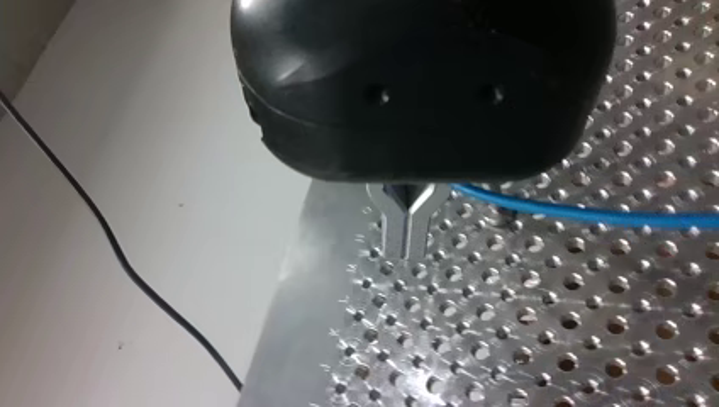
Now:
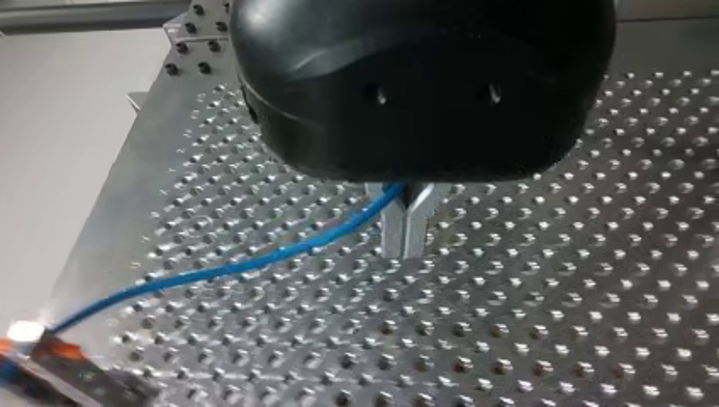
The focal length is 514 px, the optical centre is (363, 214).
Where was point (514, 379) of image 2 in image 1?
out of view
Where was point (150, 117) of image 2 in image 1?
out of view
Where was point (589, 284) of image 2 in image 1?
out of view
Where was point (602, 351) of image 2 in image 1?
out of view
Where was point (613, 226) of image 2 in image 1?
out of view
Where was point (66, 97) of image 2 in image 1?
out of view
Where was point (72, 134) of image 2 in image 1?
out of view
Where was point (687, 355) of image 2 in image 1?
out of view
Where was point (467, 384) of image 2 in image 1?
out of view
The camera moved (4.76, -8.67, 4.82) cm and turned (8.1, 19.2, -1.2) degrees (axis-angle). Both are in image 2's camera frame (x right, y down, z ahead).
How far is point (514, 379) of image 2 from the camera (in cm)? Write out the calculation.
In image 1: out of view, so can't triangulate
Estimated depth ≈ 26.3 cm
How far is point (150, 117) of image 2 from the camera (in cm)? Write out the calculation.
In image 1: out of view, so can't triangulate
Estimated depth ≈ 41.4 cm
